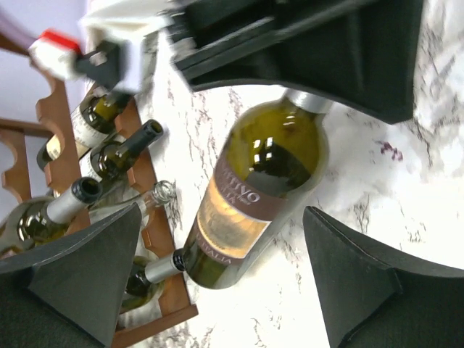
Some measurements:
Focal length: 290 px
The gap between the jaw tips and the dark wooden rack seen at column 58, row 123 is about 0.331 metres.
Seen from the wrist camera, the bottle seen at column 254, row 196 is offset from the fingertips by 0.020 metres to the right.
The range from the camera to the bottle seen at column 254, row 196 is 0.193 metres.
